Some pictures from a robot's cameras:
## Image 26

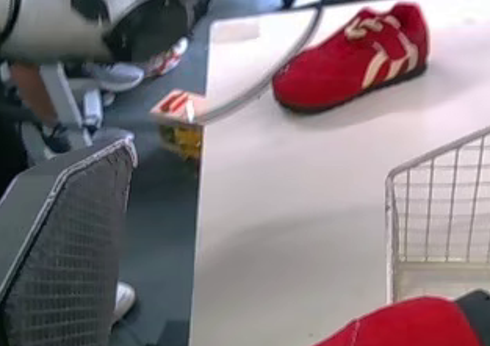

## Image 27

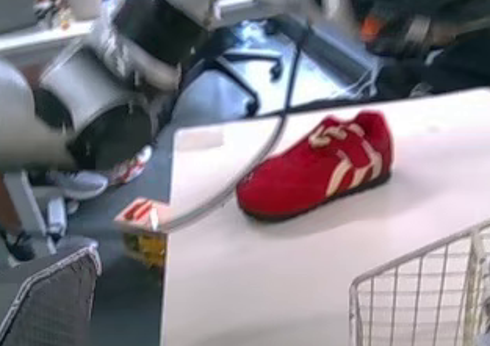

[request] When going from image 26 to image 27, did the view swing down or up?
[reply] Up
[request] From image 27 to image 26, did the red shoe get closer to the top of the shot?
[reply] Yes
